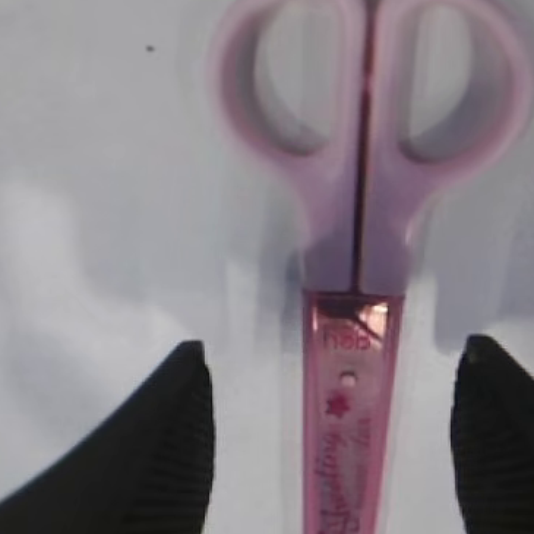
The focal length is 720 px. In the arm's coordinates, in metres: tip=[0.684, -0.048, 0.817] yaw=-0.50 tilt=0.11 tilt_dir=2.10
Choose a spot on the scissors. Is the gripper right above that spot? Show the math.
Scissors: pixel (360, 324)
Going straight down, the gripper lands at: (332, 325)
Gap right in the picture ≈ 0.004 m
Gap up in the picture ≈ 0.000 m
Picture right, in the arm's axes = (cos(yaw), sin(yaw)) = (cos(-0.50), sin(-0.50)) = (0.878, -0.479)
Picture up, in the arm's axes = (-sin(yaw), cos(yaw)) = (0.479, 0.878)
Move = gap right × picture right + gap up × picture up = 0.004 × (0.878, -0.479) + 0.000 × (0.479, 0.878) = (0.004, -0.002) m
Target = tip + move = (0.684, -0.048) + (0.004, -0.002) = (0.688, -0.050) m
Length of the move = √(0.004² + (-0.002)²) = 0.004 m
Lined up (within 0.02 m)? 0.004 < 0.02, so yes
